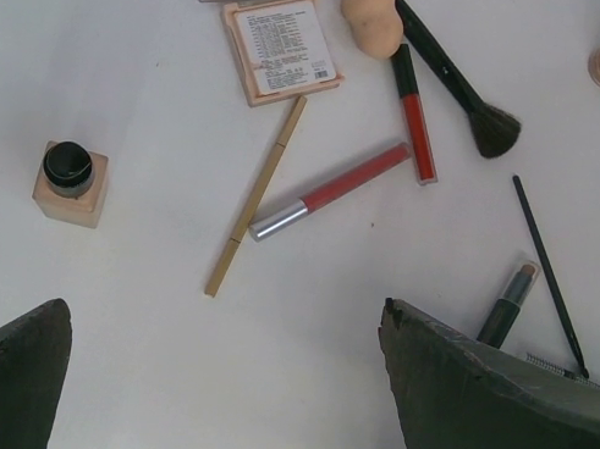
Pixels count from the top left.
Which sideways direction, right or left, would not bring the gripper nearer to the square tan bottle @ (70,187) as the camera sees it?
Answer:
right
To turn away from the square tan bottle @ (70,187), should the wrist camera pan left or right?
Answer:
right
